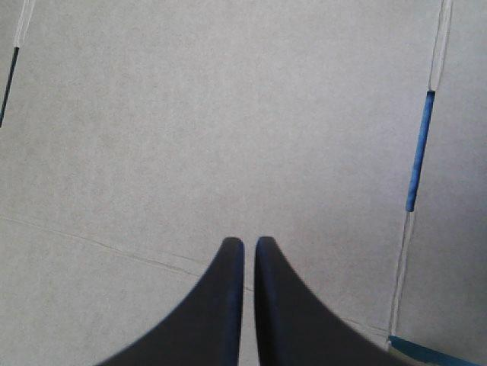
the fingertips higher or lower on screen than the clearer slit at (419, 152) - Lower
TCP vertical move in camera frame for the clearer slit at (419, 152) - Up
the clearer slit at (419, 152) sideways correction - 8.8 cm to the right
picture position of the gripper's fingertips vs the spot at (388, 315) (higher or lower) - Higher
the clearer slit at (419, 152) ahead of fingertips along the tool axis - 7.9 cm
